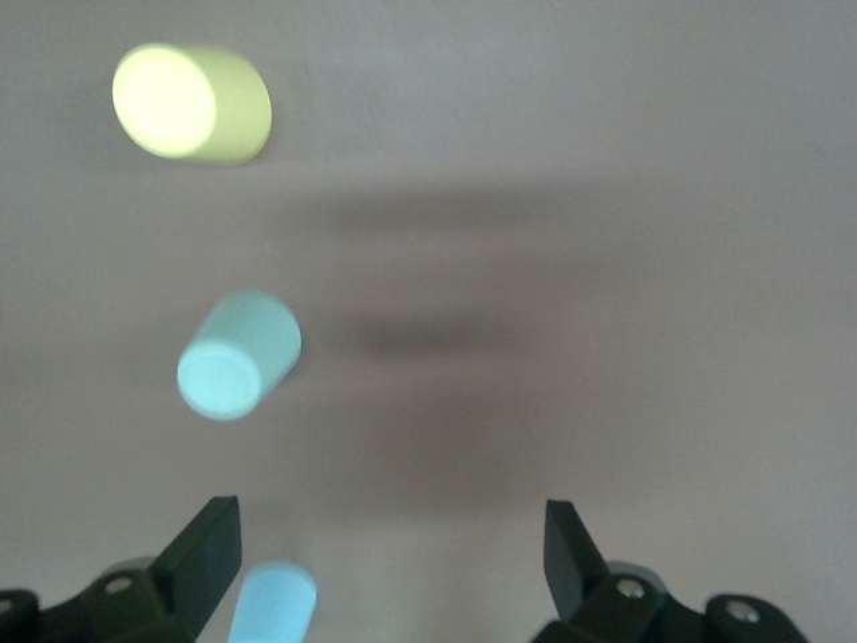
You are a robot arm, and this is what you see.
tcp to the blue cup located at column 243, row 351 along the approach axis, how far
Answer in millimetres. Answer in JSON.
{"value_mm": 177}
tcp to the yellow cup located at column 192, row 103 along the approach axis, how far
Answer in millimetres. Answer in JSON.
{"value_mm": 139}
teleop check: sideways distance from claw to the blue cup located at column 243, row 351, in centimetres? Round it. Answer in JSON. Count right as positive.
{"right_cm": -11}
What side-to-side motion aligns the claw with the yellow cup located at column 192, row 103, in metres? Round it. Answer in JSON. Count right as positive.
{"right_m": -0.12}
